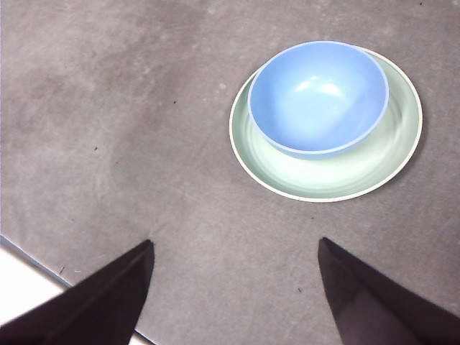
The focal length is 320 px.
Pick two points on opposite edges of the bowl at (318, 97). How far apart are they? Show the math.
Real span ≈ 13.1 cm
Opposite edges: (261, 132), (376, 62)
Span in the image = sqrt((376 - 261)^2 + (132 - 62)^2) = 135 px
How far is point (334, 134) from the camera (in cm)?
35.9
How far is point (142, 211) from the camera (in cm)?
37.8
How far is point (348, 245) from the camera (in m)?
0.31
